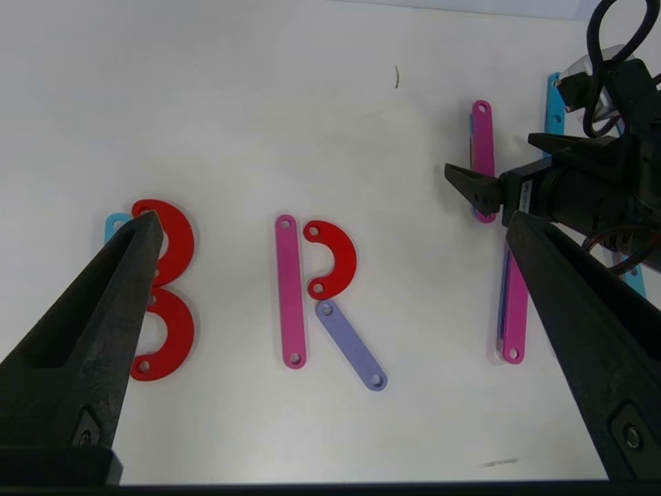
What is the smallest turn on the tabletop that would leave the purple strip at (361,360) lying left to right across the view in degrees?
53
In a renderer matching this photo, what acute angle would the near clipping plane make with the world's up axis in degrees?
70
